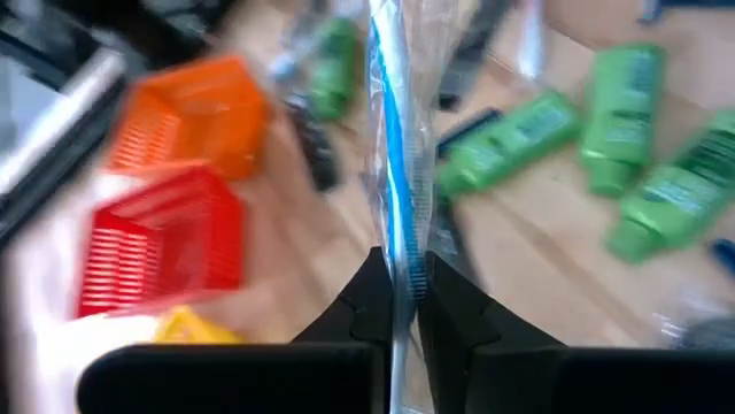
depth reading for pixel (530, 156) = 0.244m.
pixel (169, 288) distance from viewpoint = 0.358m.
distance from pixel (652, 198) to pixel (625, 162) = 0.027m.
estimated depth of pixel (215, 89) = 0.377m.
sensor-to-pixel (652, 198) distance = 0.204m.
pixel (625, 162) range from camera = 0.220m.
